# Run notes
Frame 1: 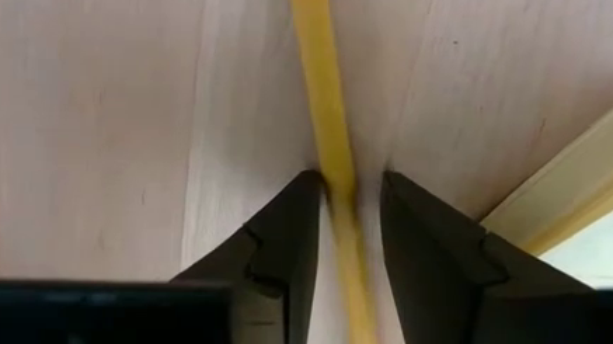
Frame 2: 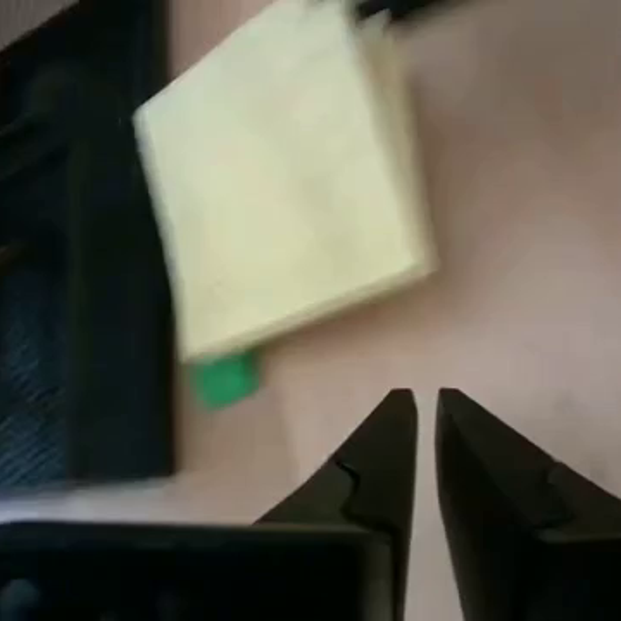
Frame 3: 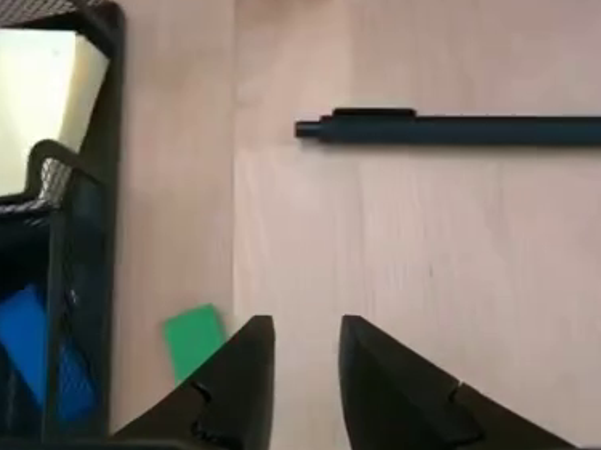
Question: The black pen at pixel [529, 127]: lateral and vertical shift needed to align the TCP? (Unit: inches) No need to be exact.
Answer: right by 3 inches and up by 1 inch

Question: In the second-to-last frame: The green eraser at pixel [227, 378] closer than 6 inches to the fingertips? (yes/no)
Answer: yes

